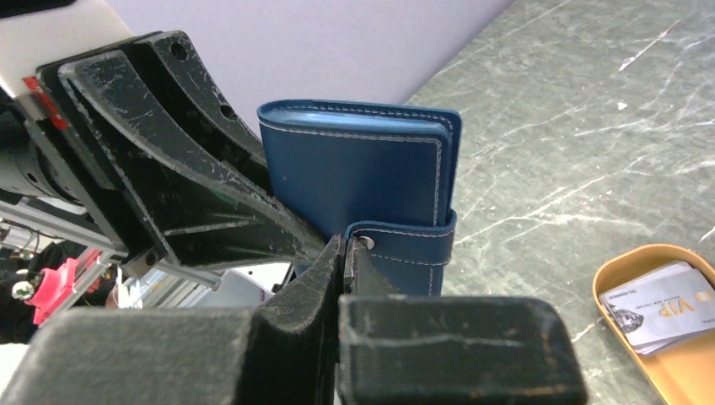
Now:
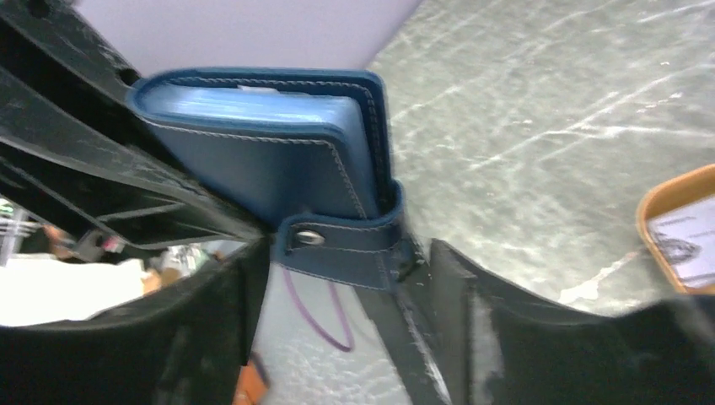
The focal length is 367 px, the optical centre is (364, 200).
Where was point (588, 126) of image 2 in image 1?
[543, 213]
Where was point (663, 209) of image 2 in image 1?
[612, 284]
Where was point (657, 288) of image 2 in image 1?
[612, 356]
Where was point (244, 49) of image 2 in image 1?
hidden
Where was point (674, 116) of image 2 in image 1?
[610, 209]
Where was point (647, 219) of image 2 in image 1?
[599, 293]
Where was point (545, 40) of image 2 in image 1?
[504, 144]
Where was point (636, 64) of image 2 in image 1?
[576, 167]
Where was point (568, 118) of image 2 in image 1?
[527, 207]
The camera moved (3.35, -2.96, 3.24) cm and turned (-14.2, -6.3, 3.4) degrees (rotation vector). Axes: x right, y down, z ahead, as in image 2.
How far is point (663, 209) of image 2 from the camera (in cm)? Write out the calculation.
Match in image 1: (612, 284)
Lens distortion: small
Without the rotation = (612, 284) rotated by (14.2, 6.3, -3.4) degrees = (672, 178)
Parallax in y = 178 - 209 = -31 px
Pixels from centre = 178 - 200 = -22 px
Depth = (focal length * move down - pixels from centre * move ahead) / parallax = (367 * (-2.96) - (-22) * 3.24) / (-31) = (-1086.32 - (-71.28)) / (-31) = -1015.04 / (-31) = 32.7 cm
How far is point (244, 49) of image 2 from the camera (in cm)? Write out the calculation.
Match in image 1: hidden, so can't triangulate
Estimated depth ≈ 58.2 cm
